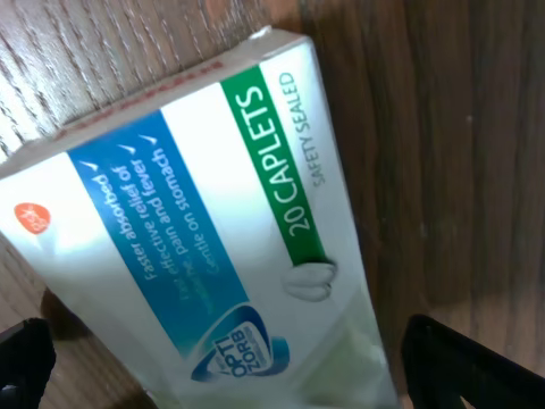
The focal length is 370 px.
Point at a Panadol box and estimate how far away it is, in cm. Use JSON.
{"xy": [172, 210], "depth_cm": 5.6}
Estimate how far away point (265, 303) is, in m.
0.063
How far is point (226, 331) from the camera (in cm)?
6.5
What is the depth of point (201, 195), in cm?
5.6
